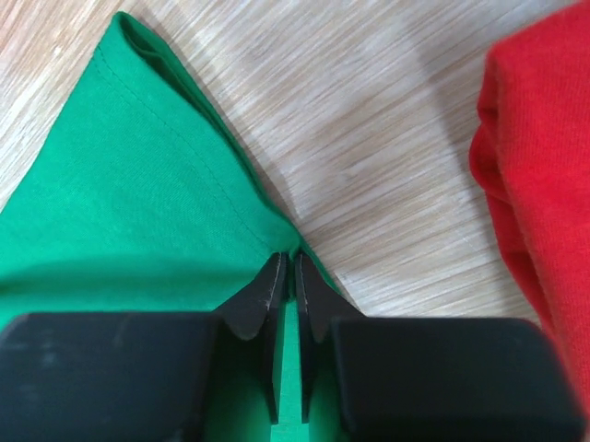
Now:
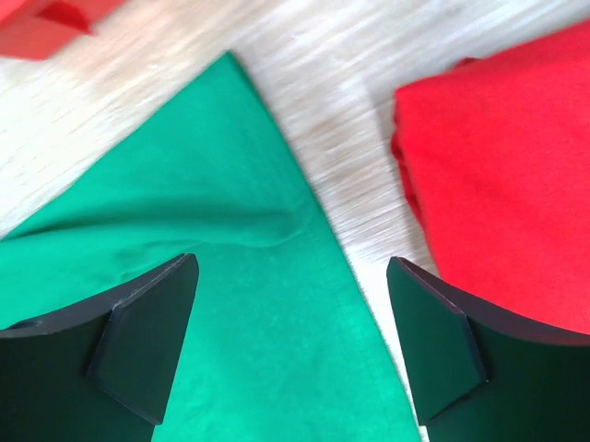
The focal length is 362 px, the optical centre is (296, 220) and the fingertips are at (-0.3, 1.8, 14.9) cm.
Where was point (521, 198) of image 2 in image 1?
out of view
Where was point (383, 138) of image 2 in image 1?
[454, 141]
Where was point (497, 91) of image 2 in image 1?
out of view
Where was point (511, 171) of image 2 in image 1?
out of view
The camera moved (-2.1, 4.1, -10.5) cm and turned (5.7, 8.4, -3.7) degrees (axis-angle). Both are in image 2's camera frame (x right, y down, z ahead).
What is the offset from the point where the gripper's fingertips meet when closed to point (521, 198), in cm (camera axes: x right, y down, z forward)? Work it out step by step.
Match in image 1: out of view, so can't triangulate
Depth by eye ~ 18.5 cm
Right of the camera = (x - centre x) * depth / focal length = (521 - 296) * 18.5 / 362 = 11.5 cm
Down from the camera = (y - centre y) * depth / focal length = (198 - 220) * 18.5 / 362 = -1.1 cm
Offset = (right, down, depth) - fingertips = (11.5, -1.1, 18.5) - (-0.3, 1.8, 14.9) = (11.8, -2.9, 3.6) cm
Would the fingertips close on that exact spot? no
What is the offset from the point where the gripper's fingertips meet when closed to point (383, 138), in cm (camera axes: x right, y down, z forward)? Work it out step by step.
Match in image 1: (454, 141)
Lens distortion: small
Corrected for the turn = (454, 141) rotated by (-5.7, -8.4, 3.7) degrees = (396, 189)
Parallax in y = 189 - 138 = 51 px
Pixels from centre = 189 - 220 = -31 px
Depth = (focal length * move down - pixels from centre * move ahead) / parallax = (362 * 4.1 - (-31) * (-10.5)) / 51 = (1484.2 - 325.5) / 51 = 1158.7 / 51 = 22.7 cm
Right of the camera = (x - centre x) * depth / focal length = (383 - 296) * 22.7 / 362 = 5.5 cm
Down from the camera = (y - centre y) * depth / focal length = (138 - 220) * 22.7 / 362 = -5.1 cm
Offset = (right, down, depth) - fingertips = (5.5, -5.1, 22.7) - (-0.3, 1.8, 14.9) = (5.8, -6.9, 7.8) cm
Would the fingertips close on that exact spot? no
